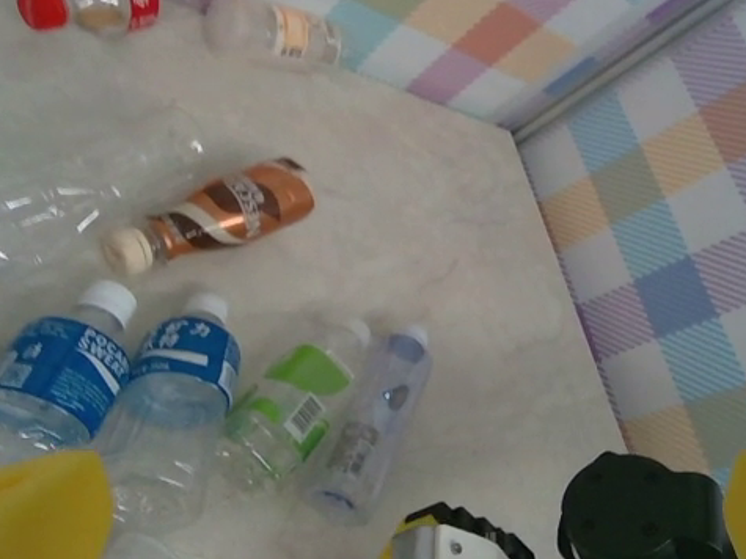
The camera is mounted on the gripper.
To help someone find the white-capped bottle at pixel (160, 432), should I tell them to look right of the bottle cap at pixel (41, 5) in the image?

yes

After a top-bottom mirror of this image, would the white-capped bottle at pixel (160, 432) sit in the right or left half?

left

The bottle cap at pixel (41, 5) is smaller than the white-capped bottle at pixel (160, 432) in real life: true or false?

true

